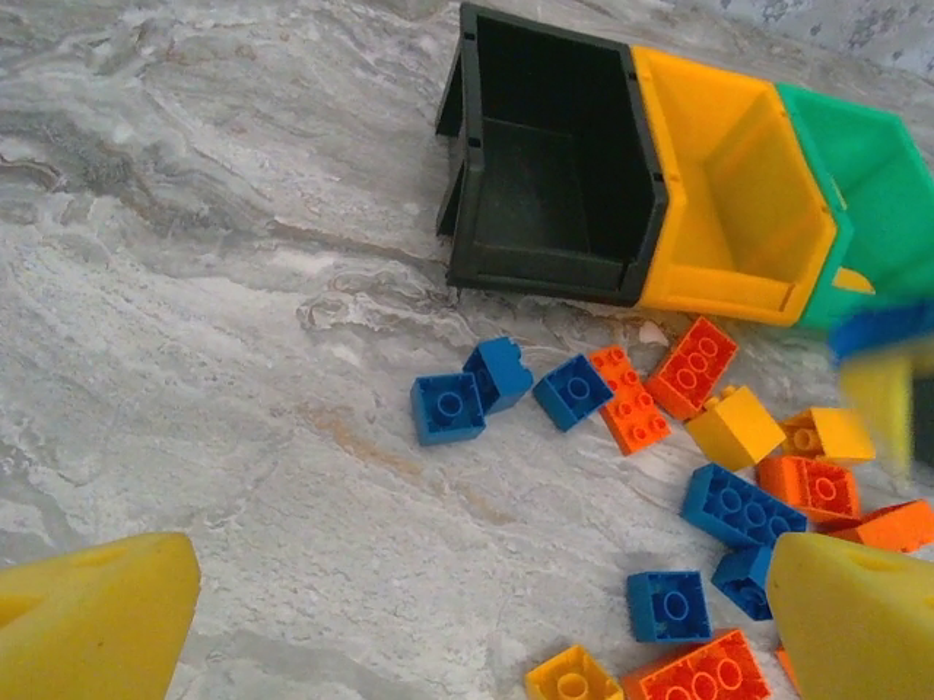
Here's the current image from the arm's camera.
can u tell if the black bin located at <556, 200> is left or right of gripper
For the black bin located at <556, 200>, it's right.

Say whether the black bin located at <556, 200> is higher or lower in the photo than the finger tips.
In the photo, the black bin located at <556, 200> appears higher than the finger tips.

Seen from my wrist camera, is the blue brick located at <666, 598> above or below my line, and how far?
Roughly 15.9 cm down.

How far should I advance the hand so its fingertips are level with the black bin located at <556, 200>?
Approximately 34.8 cm.

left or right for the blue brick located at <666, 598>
The blue brick located at <666, 598>? right.

